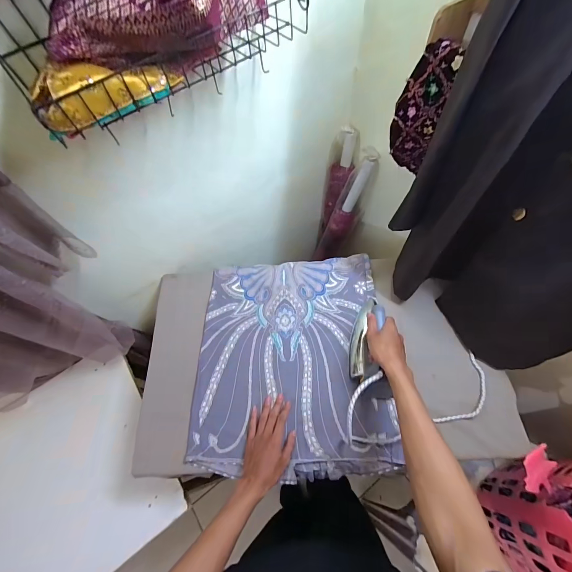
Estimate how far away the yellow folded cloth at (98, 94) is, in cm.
37.2
